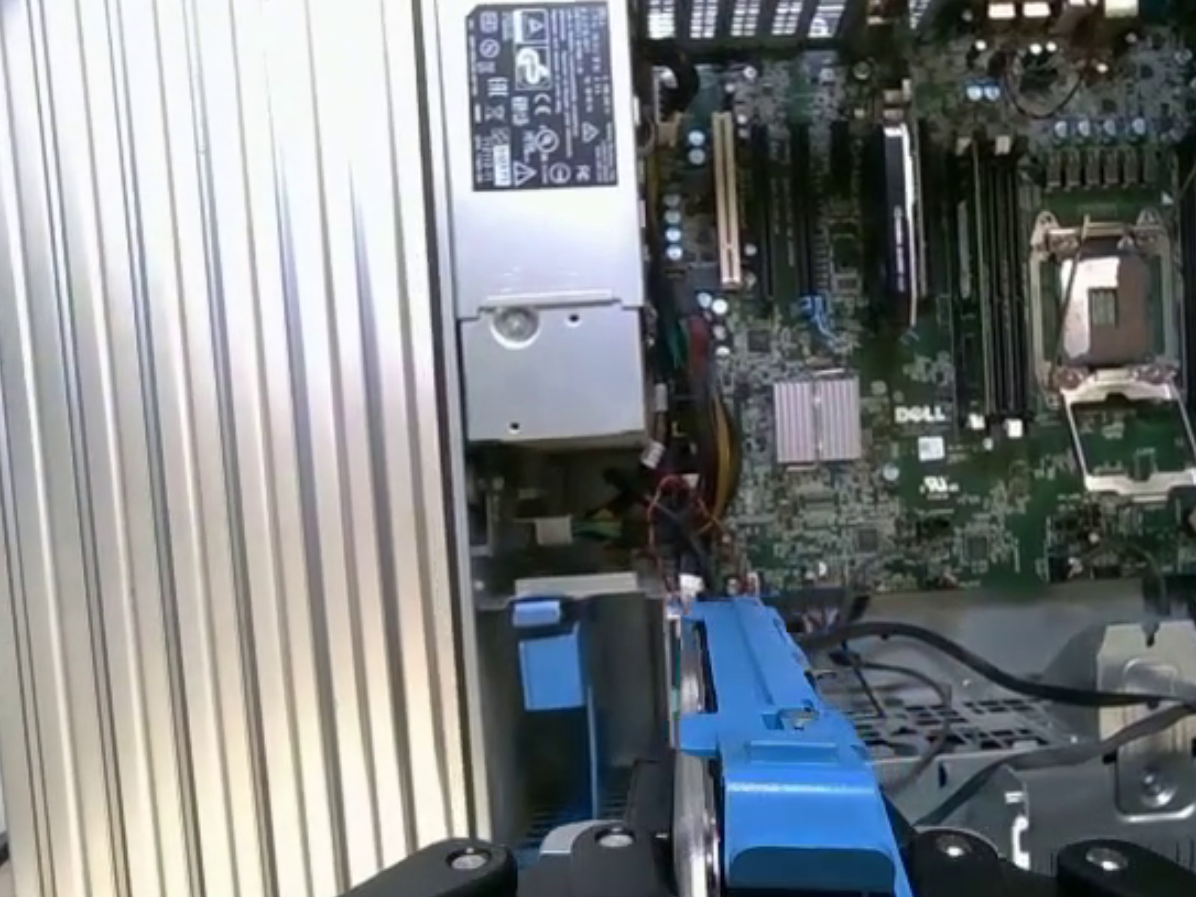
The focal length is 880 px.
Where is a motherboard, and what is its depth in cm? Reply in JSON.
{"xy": [972, 267], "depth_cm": 45.6}
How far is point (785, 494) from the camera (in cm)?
46.1
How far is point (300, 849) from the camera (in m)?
0.479
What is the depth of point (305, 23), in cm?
46.2
